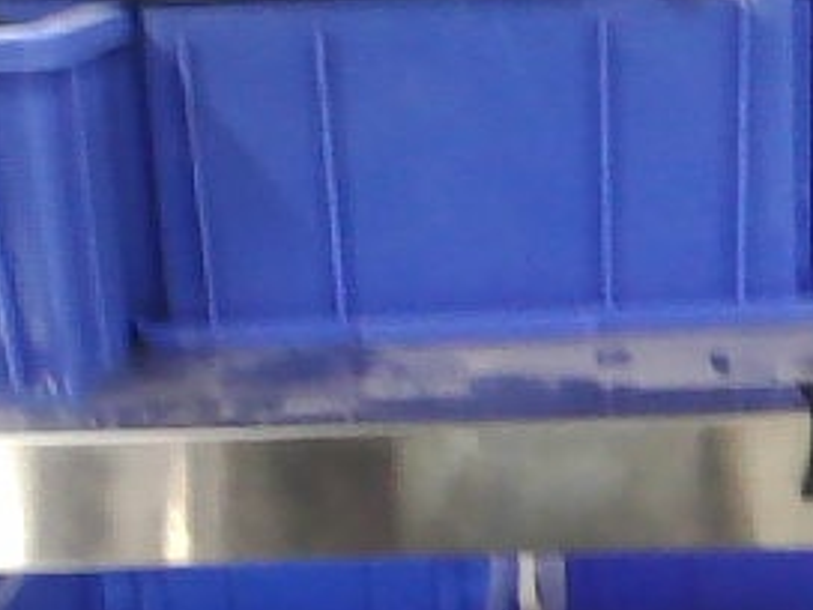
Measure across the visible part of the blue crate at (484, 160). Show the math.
Physical span ~ 32.9 cm
Opposite edges: (159, 181), (806, 141)
Span in pixels = sqrt((806 - 159)**2 + (181 - 141)**2) = 648 px
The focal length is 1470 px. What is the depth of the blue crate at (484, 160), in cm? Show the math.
Depth = focal length * physical span / span in pixels = 1470 * 32.9 / 648 = 74.6 cm
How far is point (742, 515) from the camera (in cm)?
58.1
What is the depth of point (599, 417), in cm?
57.6
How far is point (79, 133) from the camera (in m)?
0.66
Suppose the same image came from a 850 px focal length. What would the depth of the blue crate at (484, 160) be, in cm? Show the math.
Depth = focal length * physical span / span in pixels = 850 * 32.9 / 648 = 43.2 cm
